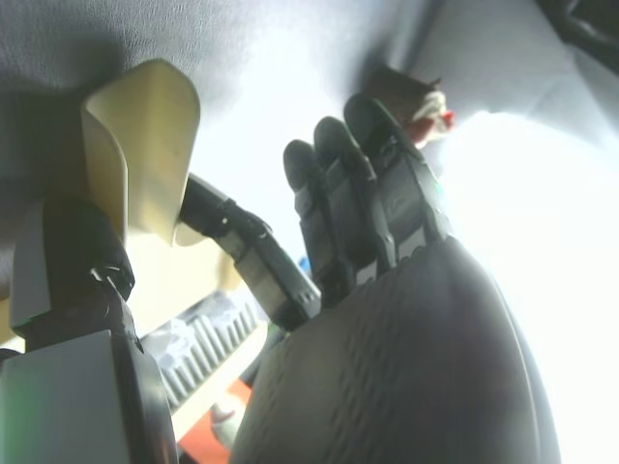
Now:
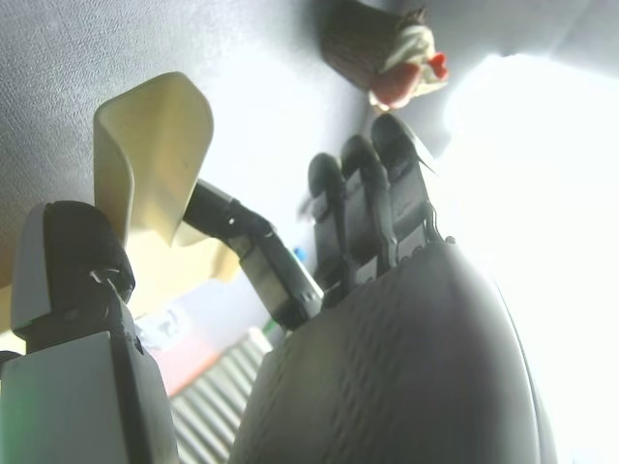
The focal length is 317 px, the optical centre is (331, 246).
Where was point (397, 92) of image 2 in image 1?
[418, 137]
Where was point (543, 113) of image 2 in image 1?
[518, 156]
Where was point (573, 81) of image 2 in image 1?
[541, 135]
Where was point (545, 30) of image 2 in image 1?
[523, 98]
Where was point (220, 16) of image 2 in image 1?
[312, 83]
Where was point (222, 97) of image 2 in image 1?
[297, 135]
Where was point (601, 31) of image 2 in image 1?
[562, 103]
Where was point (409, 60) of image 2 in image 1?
[428, 116]
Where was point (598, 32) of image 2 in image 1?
[560, 103]
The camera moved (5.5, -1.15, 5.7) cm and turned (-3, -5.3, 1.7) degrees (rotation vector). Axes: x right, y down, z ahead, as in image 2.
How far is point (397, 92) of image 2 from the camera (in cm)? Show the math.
Same point in image 1: (418, 137)
Lens distortion: small
Without the rotation = (418, 137) rotated by (3, 5.3, -1.7) degrees = (449, 111)
Parallax in x = 449 − 397 = 52 px
Pixels from centre = 449 − 331 = 118 px
Depth = (focal length × move right − pixels from centre × move ahead) / parallax = (317 × 5.5 − 118 × 5.7) / 52 = (1743.5 − 672.6) / 52 = 1070.9 / 52 = 20.6 cm
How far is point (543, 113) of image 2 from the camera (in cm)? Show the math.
Same point in image 1: (518, 156)
Lens distortion: small
Without the rotation = (518, 156) rotated by (3, 5.3, -1.7) degrees = (560, 125)
Parallax in x = 560 − 543 = 17 px
Pixels from centre = 560 − 331 = 229 px
Depth = (focal length × move right − pixels from centre × move ahead) / parallax = (317 × 5.5 − 229 × 5.7) / 17 = (1743.5 − 1305.3) / 17 = 438.2 / 17 = 25.8 cm
